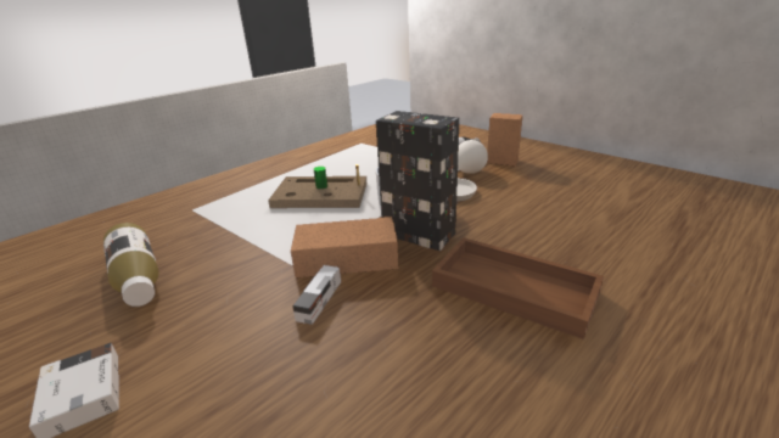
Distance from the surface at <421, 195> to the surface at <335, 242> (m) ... 0.123
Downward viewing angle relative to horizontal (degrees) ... 29
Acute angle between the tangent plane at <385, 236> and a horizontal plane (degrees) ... 2
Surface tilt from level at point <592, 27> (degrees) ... 90
